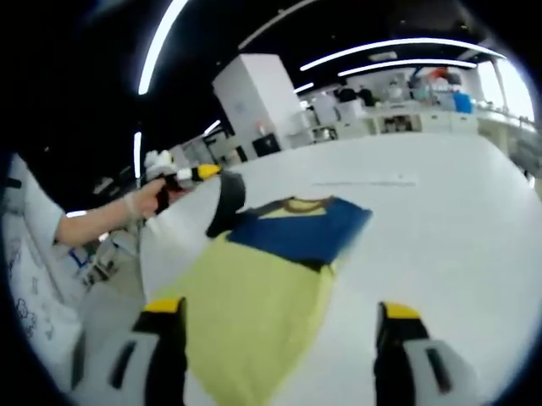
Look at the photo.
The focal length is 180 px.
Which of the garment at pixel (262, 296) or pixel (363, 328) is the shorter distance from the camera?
Pixel (363, 328).
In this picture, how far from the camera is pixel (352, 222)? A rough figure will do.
30 cm.
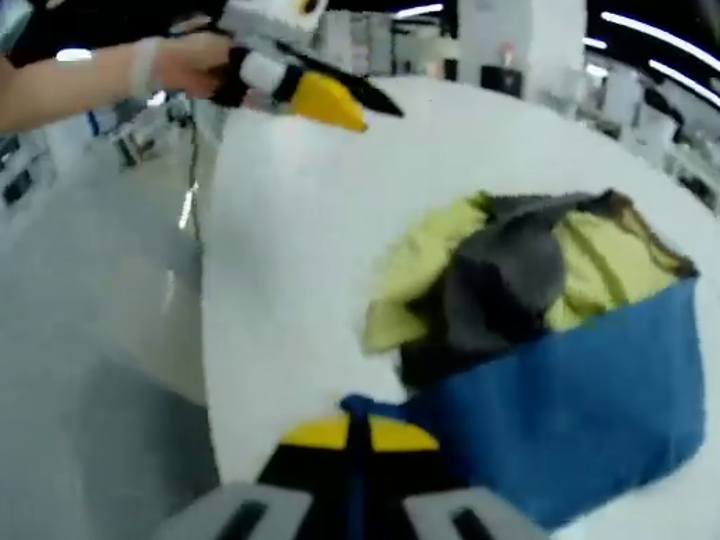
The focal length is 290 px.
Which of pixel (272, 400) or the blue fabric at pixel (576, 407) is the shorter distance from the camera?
The blue fabric at pixel (576, 407).
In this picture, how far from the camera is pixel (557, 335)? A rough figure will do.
13 cm.
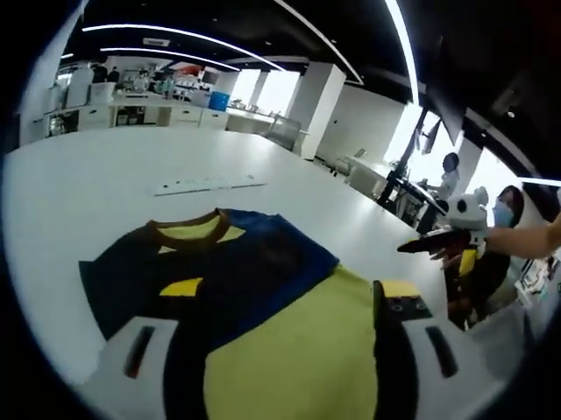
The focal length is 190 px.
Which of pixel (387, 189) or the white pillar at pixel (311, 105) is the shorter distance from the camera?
Pixel (387, 189).
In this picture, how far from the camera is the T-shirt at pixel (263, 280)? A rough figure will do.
21 cm.
